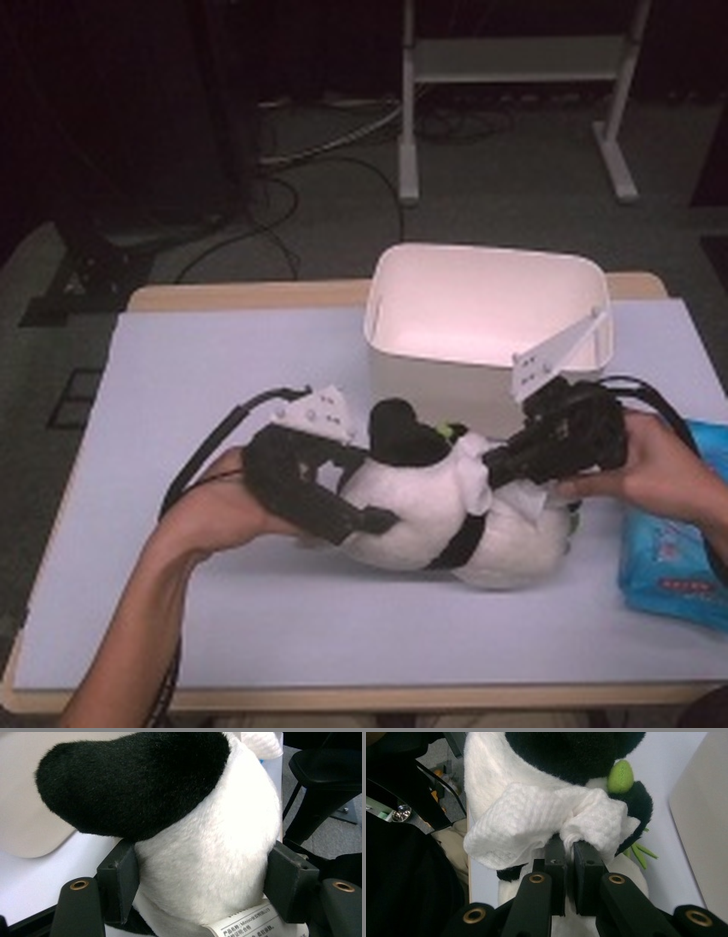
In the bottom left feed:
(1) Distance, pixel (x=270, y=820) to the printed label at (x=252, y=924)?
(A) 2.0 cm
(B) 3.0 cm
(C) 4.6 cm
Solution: (C) 4.6 cm
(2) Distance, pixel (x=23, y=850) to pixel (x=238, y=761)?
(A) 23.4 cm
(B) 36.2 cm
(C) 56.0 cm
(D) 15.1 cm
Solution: (A) 23.4 cm
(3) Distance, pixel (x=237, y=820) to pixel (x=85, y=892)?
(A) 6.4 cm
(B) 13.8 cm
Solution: (A) 6.4 cm
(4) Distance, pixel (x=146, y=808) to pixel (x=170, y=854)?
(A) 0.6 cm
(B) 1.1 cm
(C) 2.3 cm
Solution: (C) 2.3 cm
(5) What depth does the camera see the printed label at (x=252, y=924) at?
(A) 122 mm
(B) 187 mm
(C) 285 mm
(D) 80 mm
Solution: (D) 80 mm
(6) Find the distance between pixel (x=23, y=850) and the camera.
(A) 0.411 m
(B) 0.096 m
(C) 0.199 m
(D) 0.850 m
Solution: (C) 0.199 m
